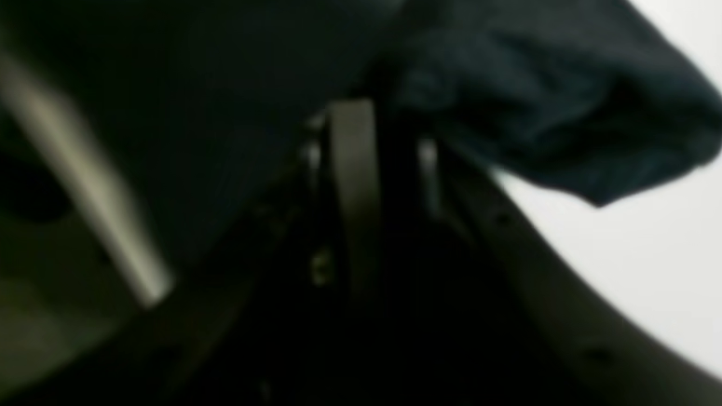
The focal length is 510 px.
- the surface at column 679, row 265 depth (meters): 0.198
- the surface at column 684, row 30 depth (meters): 0.210
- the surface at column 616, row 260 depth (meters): 0.201
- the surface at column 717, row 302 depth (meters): 0.194
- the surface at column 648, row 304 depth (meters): 0.197
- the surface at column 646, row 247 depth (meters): 0.200
